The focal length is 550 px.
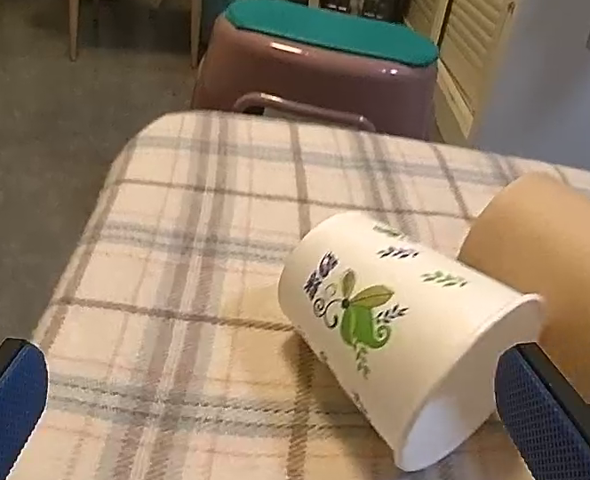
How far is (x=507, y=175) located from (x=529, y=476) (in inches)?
9.44

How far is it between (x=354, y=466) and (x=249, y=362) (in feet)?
0.192

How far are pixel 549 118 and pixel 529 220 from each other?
3.939ft

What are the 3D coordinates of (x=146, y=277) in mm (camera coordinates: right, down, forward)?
(-66, 17, 237)

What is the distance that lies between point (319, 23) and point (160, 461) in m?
0.703

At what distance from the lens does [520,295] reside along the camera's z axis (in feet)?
0.513

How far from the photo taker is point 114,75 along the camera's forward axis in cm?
161.7

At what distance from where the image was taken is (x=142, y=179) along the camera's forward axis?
296mm

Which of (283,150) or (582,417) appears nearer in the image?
(582,417)

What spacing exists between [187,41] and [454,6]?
3.292ft

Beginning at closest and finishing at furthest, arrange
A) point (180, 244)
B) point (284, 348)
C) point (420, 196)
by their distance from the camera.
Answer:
point (284, 348) → point (180, 244) → point (420, 196)

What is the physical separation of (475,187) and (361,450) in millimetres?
219

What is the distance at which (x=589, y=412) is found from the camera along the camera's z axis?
0.272 feet

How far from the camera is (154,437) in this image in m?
0.177

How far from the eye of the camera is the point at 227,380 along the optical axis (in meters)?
0.204

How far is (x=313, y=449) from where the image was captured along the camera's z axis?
18.6 cm

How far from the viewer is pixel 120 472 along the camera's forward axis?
0.537 ft

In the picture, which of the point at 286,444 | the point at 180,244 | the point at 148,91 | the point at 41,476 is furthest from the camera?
the point at 148,91

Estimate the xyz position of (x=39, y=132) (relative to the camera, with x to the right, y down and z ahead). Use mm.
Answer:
(-662, -271, 1289)

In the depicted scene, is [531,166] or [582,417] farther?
[531,166]

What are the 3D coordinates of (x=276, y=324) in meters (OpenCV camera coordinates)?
(-0.008, 0.036, 0.231)

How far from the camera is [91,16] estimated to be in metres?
2.035

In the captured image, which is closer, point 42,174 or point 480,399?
point 480,399
